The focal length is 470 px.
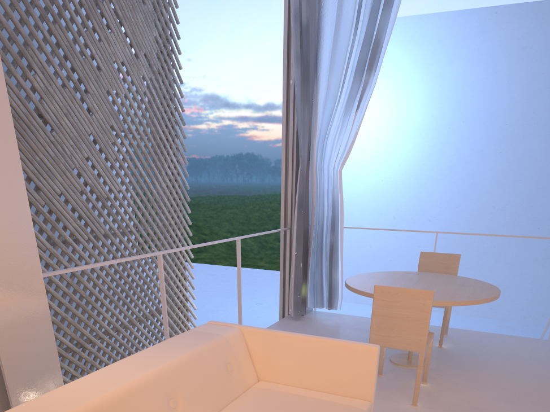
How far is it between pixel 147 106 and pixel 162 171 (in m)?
0.51

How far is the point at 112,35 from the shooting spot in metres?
4.13

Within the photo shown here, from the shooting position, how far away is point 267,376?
1227mm

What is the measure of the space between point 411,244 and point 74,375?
6.55 meters

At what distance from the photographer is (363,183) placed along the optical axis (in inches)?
351

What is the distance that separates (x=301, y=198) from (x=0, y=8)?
3.40 metres

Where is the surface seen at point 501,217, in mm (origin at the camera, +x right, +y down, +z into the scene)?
(3633, 185, 7958)

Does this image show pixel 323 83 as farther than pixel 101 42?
No

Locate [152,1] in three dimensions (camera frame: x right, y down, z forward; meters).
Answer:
(-0.98, -1.52, 4.67)

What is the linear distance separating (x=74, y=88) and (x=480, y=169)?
6.35 m

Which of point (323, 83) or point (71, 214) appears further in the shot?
point (71, 214)

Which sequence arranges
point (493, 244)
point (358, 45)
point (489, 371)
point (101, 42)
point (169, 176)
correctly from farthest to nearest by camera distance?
point (493, 244)
point (169, 176)
point (101, 42)
point (358, 45)
point (489, 371)

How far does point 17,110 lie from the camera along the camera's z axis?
318cm

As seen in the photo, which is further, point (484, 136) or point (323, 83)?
point (484, 136)

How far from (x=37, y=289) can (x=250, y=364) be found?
1.81 ft

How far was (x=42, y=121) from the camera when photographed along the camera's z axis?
345 centimetres

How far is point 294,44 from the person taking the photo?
245cm

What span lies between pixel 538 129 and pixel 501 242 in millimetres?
1626

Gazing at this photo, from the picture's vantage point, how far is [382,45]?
8.39 feet

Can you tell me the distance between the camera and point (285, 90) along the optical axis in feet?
8.89

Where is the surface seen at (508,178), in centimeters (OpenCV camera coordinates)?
(363, -38, 793)

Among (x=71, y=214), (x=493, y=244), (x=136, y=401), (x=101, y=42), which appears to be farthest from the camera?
(x=493, y=244)

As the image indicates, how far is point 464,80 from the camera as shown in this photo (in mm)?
8244
